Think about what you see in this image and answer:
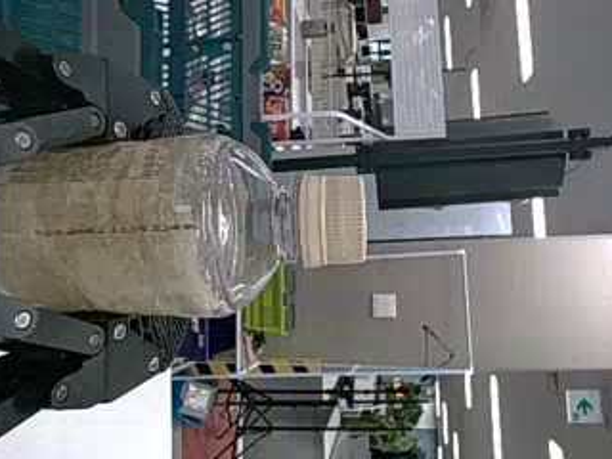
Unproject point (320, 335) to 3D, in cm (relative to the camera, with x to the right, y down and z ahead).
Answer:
(8.4, 59.0, 231.2)

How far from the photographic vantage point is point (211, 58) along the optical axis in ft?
2.086

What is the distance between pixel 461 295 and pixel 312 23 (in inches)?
59.62

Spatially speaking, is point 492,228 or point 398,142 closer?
point 398,142

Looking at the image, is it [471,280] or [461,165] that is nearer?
[461,165]

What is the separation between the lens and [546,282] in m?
2.080

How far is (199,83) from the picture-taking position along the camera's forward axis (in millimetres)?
640

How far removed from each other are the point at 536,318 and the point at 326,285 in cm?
113.2

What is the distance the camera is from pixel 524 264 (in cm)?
210.9

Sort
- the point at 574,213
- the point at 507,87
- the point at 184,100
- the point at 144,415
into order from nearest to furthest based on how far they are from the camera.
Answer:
the point at 184,100 → the point at 144,415 → the point at 574,213 → the point at 507,87

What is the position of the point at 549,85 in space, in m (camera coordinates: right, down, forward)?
(2.259, -1.341, 3.642)

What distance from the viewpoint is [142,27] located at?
326 mm

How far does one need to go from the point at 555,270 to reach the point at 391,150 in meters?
1.234

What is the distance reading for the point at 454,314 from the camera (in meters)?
2.160

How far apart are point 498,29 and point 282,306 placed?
511.2cm

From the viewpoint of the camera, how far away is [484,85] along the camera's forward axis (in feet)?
19.502

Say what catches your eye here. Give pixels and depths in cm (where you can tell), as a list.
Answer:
- green exit sign (586,406): 282.3 cm
- cream-capped bottle (109,230)

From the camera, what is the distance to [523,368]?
207.1 cm
